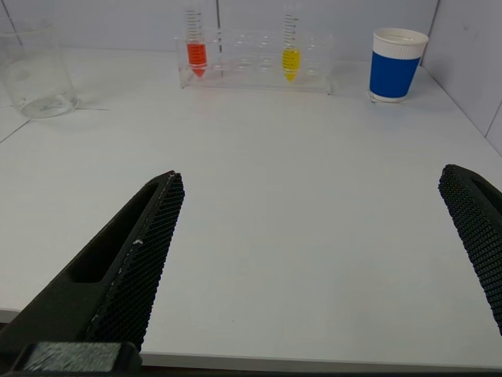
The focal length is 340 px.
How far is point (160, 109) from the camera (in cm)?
47.2
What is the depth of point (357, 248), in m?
0.283
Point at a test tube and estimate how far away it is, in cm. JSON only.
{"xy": [200, 66], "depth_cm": 52.4}
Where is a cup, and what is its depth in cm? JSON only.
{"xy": [400, 43], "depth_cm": 45.4}
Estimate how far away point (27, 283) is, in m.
0.244
